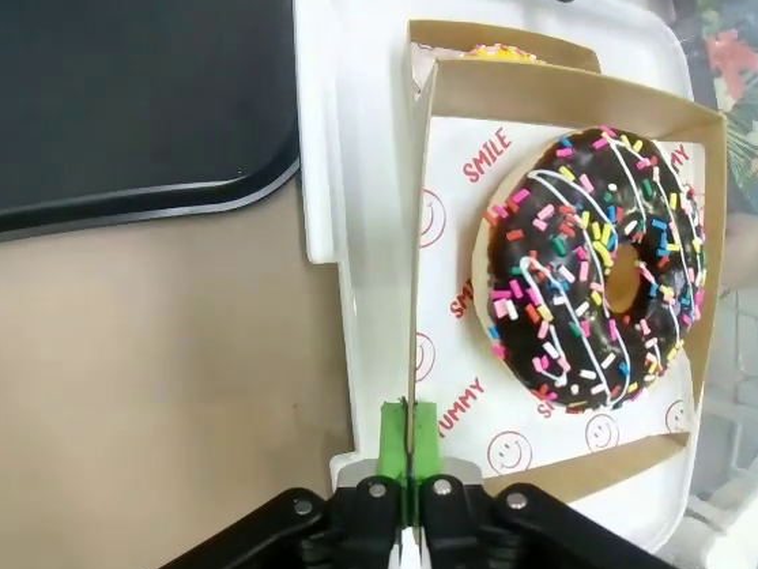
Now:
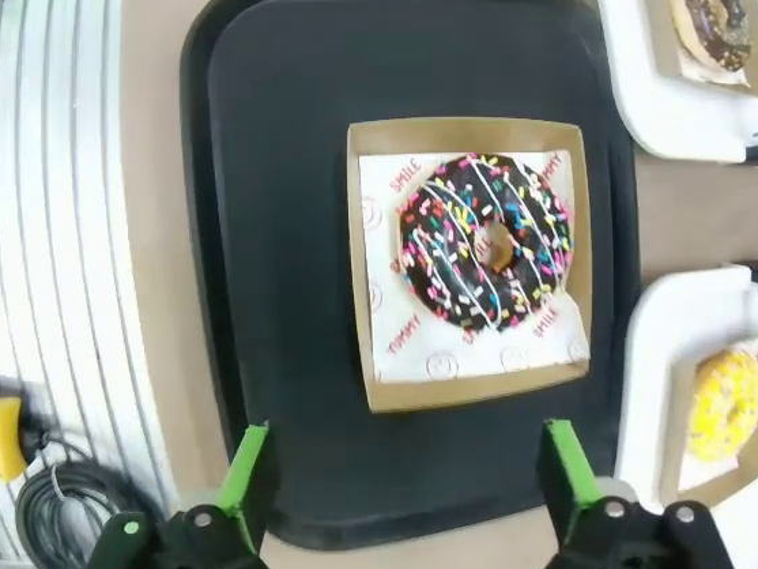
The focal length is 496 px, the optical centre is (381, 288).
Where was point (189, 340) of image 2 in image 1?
out of view
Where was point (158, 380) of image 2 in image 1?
out of view
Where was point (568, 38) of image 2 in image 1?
out of view
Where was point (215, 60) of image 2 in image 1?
out of view
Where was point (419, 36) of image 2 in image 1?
out of view
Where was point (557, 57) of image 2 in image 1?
out of view
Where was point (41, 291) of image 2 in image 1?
out of view
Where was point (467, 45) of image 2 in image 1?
out of view
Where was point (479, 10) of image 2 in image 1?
out of view
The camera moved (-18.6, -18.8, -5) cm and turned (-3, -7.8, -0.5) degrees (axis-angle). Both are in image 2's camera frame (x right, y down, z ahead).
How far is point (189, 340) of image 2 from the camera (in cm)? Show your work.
Match in image 1: out of view, so can't triangulate
Depth ~ 25.0 cm
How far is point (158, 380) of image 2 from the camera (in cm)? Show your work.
Match in image 1: out of view, so can't triangulate
Depth ~ 24.9 cm
